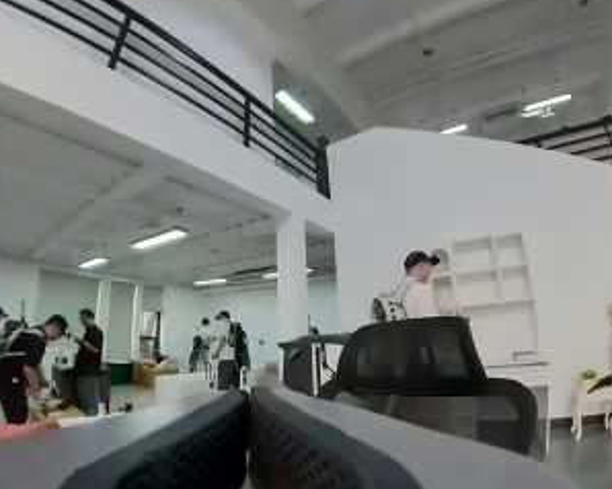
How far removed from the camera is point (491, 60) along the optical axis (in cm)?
557.0

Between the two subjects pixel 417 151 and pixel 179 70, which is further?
pixel 417 151

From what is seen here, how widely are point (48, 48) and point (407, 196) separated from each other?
3655 millimetres

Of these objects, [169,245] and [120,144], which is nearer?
[120,144]

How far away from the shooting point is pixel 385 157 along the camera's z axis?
3.902 meters

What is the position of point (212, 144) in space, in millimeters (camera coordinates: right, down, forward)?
(-769, -843, 2446)

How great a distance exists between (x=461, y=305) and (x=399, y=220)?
1.154 meters

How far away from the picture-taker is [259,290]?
699.1cm

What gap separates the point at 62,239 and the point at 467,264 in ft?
17.936

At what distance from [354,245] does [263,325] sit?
11.936 feet

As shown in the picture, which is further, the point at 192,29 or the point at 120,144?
the point at 192,29

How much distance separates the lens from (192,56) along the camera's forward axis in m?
2.615

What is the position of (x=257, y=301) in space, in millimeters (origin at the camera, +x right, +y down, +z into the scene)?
(-1068, 1286, 6895)

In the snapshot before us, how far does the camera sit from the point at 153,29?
221.2 centimetres

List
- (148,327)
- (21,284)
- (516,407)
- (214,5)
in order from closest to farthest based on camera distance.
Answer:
(516,407), (214,5), (21,284), (148,327)

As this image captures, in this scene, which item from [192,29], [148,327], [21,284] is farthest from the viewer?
[148,327]

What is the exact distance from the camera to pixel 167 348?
654.4cm

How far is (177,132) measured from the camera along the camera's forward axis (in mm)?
2140

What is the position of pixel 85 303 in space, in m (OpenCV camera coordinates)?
(-4.641, 1.300, 5.522)

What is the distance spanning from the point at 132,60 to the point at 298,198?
7.208 feet

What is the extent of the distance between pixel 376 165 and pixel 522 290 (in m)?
2.206

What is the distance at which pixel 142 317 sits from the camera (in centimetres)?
644.9

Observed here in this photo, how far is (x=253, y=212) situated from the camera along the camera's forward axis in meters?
3.986
